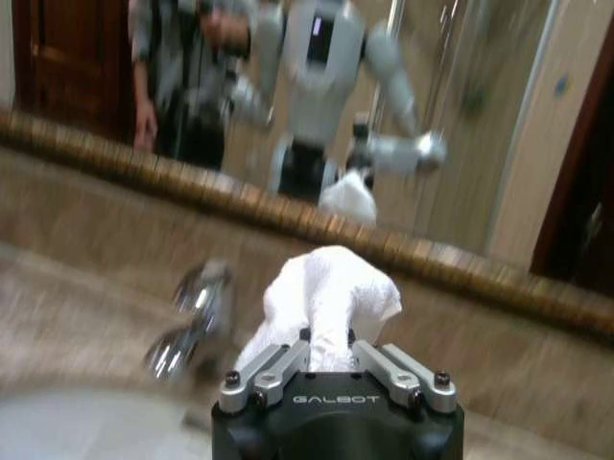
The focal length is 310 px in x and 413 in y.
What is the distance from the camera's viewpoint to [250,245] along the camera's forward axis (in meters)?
0.324

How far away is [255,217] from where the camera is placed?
0.316 m

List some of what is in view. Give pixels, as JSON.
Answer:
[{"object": "small soft white towel", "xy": [326, 297]}]

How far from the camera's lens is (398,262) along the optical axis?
0.978ft

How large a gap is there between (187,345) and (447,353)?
0.804 feet

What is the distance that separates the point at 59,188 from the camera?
1.154ft

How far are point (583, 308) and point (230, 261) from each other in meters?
0.337

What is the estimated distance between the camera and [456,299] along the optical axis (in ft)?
0.961

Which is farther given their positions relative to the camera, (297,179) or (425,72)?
(425,72)

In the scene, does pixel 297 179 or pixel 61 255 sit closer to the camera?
pixel 61 255

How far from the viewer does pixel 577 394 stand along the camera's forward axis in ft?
0.932

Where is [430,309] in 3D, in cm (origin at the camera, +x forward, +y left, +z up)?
(29.9, -11.7, -5.8)

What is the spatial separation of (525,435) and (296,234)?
269 mm

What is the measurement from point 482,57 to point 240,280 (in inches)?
85.24

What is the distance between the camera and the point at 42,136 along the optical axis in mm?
345

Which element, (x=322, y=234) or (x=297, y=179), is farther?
(x=297, y=179)

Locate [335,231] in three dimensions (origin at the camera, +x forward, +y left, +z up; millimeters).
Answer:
(308, -25, -1)

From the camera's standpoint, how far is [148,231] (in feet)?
1.119
